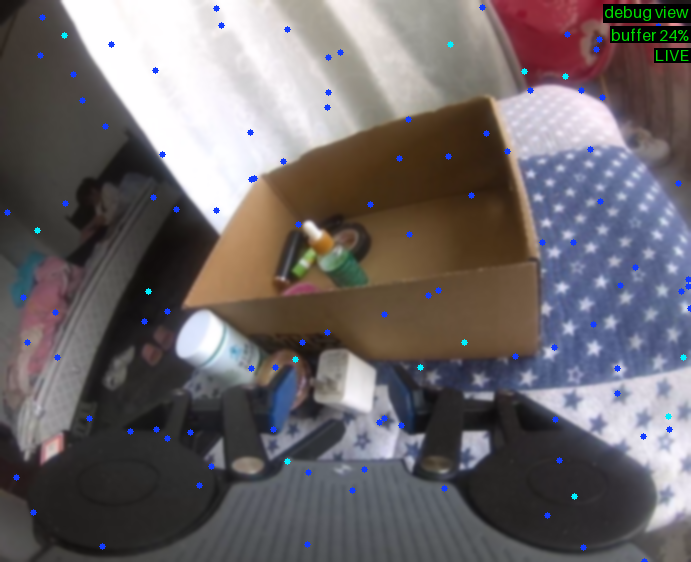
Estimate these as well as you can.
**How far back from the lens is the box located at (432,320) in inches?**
Somewhere near 7.4 in.

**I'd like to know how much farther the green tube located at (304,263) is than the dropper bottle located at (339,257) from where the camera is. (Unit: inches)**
Roughly 3.7 in.

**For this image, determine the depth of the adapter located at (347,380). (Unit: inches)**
Looks like 8.9 in.

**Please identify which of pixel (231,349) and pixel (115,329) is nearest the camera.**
It looks like pixel (231,349) is nearer.

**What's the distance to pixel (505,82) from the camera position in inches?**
About 32.8 in from the camera.

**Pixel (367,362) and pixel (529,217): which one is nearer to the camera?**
Pixel (529,217) is closer to the camera.

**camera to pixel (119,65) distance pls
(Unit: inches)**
Maybe 11.8 in.

